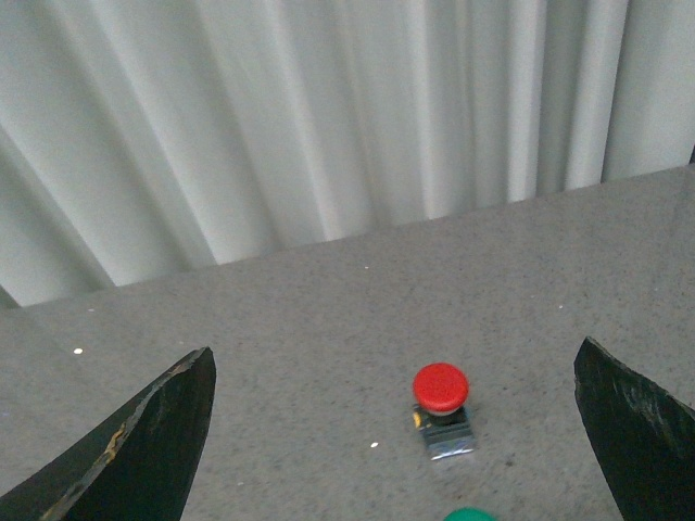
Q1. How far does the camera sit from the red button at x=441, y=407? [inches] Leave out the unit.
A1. 11.2

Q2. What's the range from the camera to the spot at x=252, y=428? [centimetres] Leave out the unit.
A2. 38.5

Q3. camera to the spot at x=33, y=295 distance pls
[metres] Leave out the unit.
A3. 0.625

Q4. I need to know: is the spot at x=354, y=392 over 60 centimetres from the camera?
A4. No.

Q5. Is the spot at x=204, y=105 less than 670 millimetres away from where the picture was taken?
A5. Yes.

